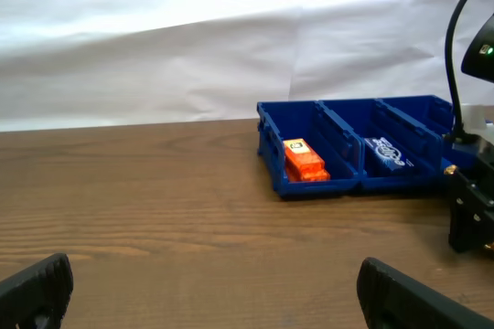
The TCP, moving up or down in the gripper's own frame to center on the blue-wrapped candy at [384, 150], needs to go 8.8 centimeters down.
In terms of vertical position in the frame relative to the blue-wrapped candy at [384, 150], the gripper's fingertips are further down.
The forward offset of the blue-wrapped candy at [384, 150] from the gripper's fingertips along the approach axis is 31.5 centimeters.
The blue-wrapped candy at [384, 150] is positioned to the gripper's right.
